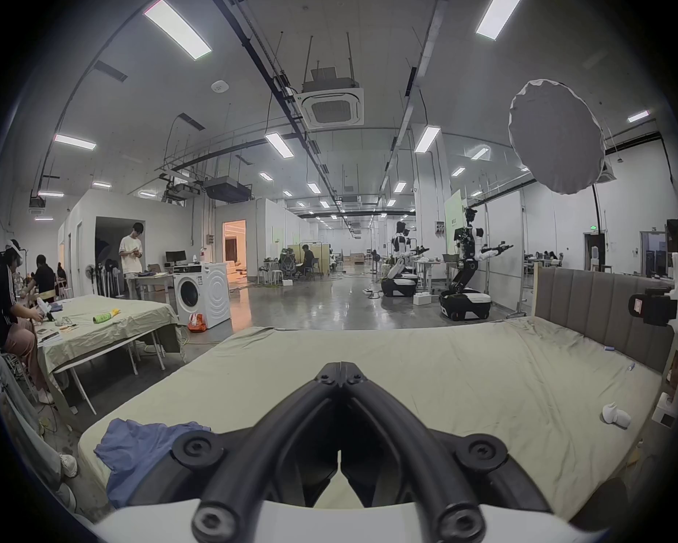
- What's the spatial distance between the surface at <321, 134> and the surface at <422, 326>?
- 6.85 meters
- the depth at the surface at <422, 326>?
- 2.38 meters
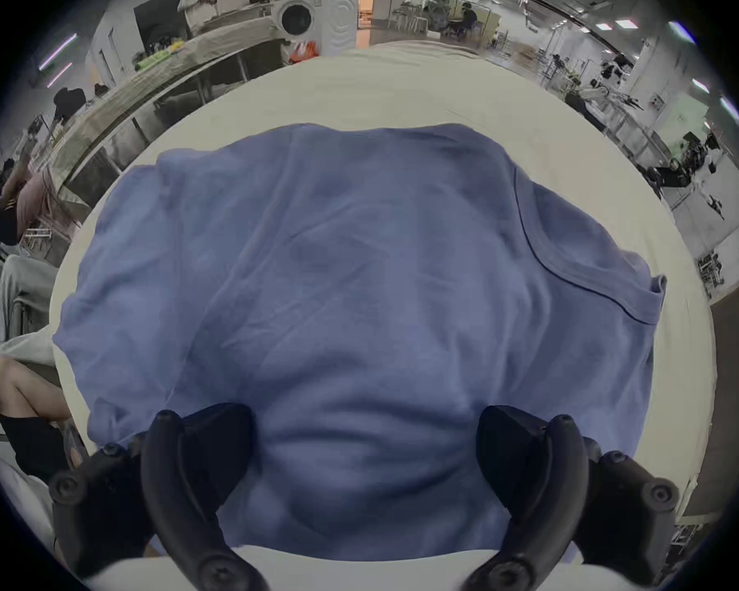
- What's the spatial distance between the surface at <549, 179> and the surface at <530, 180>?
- 0.04 meters
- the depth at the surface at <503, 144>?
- 0.17 meters
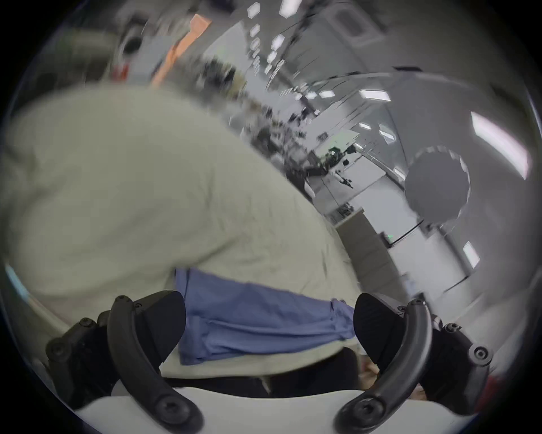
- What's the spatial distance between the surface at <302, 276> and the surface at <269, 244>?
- 0.16 meters
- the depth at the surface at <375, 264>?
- 1.13 meters
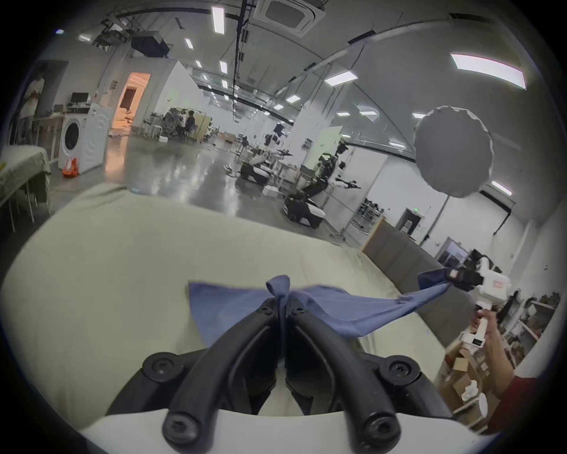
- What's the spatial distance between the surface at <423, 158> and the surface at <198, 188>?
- 2.82 meters
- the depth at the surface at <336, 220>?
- 3.28 meters
